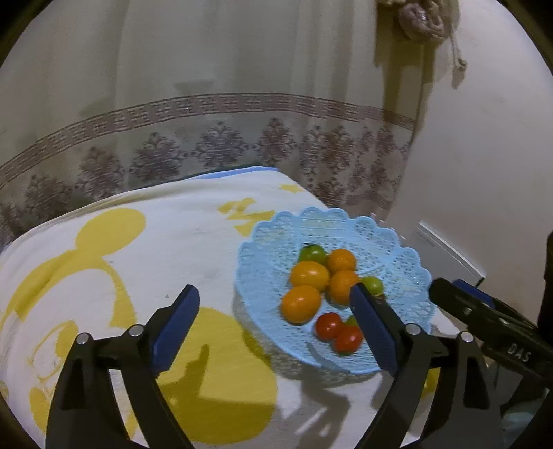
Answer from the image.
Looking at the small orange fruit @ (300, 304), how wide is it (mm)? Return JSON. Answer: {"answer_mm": 42}
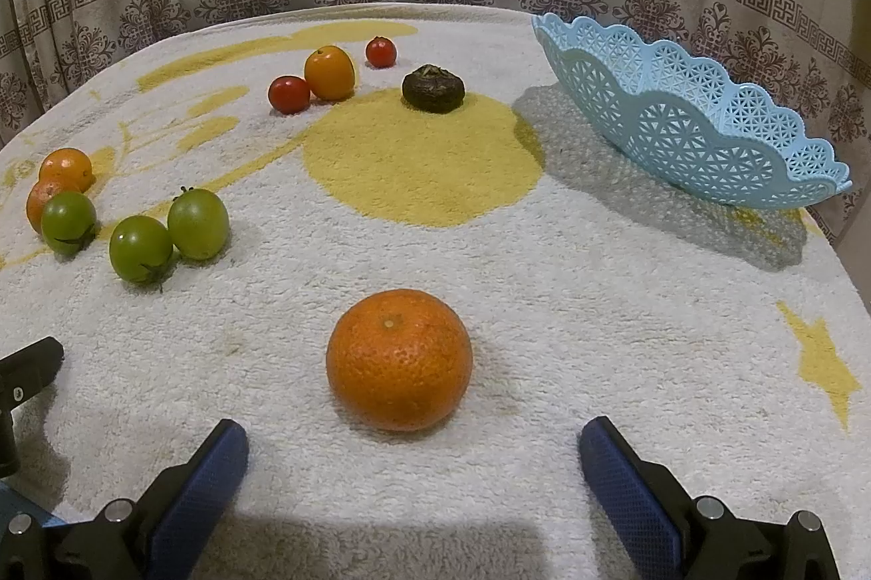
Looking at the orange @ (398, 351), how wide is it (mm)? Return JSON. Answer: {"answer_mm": 37}
